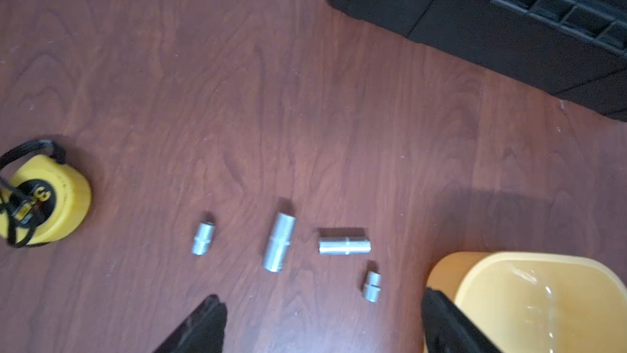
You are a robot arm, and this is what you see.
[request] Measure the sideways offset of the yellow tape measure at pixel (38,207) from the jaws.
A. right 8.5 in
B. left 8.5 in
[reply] B
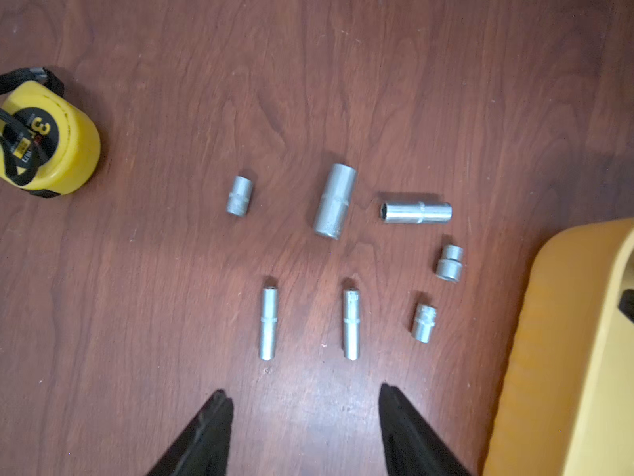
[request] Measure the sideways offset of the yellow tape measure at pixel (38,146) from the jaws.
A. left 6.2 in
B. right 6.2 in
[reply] A
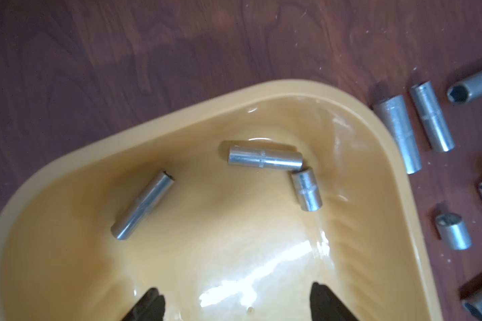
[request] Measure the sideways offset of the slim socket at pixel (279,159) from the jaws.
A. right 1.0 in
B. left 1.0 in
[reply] A
